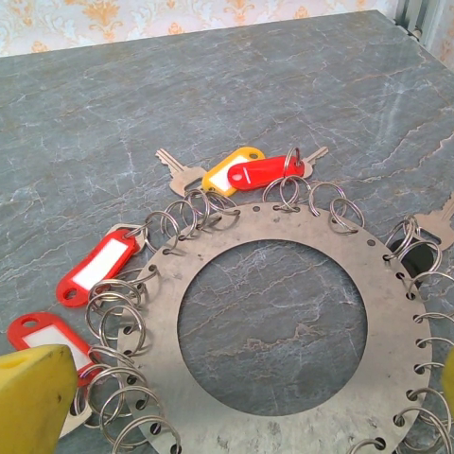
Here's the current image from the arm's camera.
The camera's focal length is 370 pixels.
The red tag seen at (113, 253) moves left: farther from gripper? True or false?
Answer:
True.
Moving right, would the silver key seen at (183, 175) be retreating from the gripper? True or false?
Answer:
False.
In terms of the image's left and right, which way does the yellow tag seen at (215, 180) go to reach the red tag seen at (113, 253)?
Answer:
left
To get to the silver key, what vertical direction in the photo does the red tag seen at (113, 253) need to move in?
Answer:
up
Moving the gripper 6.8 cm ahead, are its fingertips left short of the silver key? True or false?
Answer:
True.
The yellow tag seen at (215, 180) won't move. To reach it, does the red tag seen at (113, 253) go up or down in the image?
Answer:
up
